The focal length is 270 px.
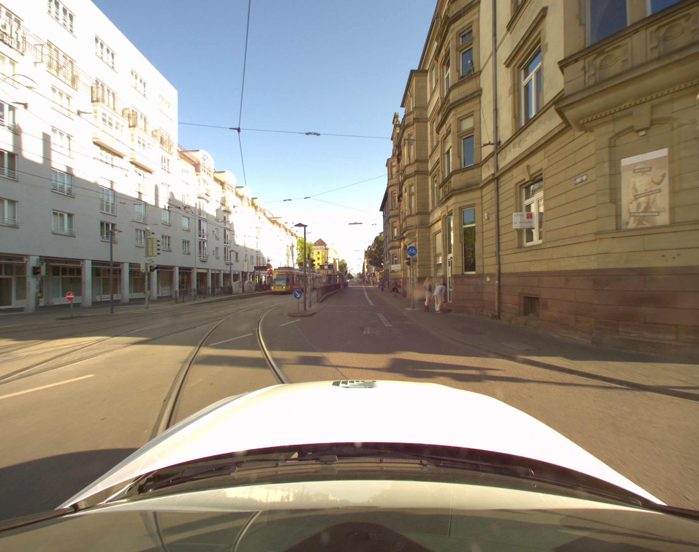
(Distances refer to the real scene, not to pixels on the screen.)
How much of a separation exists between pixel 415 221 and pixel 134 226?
81.3 ft

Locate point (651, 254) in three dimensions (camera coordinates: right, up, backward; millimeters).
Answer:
(6086, 426, -5429)

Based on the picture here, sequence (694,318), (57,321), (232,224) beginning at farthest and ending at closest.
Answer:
(232,224) → (57,321) → (694,318)

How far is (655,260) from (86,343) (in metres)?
11.8

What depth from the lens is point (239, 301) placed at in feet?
69.3

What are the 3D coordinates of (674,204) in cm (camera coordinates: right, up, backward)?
(630, 138, -522)

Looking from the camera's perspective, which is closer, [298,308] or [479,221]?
[479,221]

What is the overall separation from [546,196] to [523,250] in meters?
1.81

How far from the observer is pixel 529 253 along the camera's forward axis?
859 cm

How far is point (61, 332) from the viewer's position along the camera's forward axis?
712 centimetres

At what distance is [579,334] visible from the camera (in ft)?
21.4

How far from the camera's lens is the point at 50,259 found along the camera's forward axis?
20.4 m

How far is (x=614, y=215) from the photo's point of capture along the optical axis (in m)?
5.90

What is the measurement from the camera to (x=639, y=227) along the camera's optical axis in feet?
18.2

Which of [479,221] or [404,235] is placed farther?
[404,235]

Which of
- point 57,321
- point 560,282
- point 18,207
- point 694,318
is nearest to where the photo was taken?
point 694,318

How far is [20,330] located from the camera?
7.44 meters

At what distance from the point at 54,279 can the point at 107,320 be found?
59.4 feet

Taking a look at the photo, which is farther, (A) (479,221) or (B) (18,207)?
(B) (18,207)

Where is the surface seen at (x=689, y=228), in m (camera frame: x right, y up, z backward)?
(6.40, 0.89, -5.06)

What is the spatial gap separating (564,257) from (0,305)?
30101 mm

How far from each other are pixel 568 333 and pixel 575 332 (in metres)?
0.19

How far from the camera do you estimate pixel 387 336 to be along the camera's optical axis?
7038 millimetres
